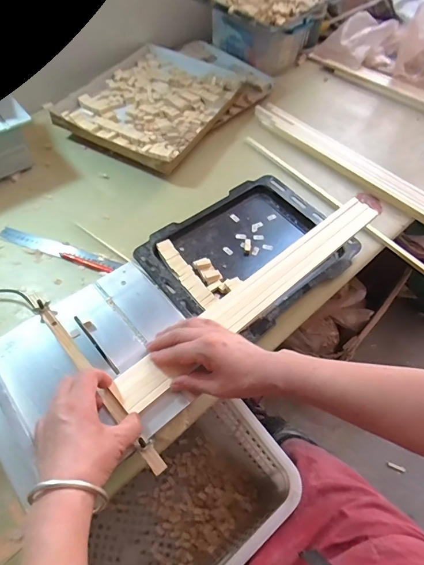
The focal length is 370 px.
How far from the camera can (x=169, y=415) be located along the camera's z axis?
0.446 meters

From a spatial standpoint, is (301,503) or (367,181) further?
(367,181)

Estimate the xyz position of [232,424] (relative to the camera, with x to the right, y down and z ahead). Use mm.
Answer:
(39, 270, 705)

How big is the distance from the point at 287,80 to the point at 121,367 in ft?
3.182

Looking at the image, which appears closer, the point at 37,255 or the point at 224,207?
the point at 37,255

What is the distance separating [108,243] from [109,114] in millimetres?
346

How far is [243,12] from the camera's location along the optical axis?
88.6 cm

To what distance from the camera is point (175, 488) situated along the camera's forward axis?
80.6cm

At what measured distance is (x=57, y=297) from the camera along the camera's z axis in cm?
63.6

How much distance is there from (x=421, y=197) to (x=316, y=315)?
1.577 feet

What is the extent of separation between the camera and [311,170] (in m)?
0.835

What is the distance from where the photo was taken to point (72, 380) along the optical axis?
1.345 feet

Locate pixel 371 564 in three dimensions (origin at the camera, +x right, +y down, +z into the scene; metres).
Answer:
(0.190, 0.336, 0.441)

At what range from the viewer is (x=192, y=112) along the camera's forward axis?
2.886ft

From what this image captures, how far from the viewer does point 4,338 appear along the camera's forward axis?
487 mm

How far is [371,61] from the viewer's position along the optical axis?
1.085 m

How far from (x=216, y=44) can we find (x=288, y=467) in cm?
110.6

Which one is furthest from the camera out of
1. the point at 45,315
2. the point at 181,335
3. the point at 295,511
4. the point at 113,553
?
the point at 113,553

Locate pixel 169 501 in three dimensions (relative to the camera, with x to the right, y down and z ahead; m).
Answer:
(-0.091, 0.473, 0.797)

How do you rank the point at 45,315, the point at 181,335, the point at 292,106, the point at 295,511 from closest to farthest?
the point at 181,335 → the point at 45,315 → the point at 295,511 → the point at 292,106

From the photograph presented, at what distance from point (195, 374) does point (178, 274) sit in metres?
0.253

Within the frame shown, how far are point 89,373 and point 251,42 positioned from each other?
38.12 inches

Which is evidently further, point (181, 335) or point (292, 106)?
point (292, 106)
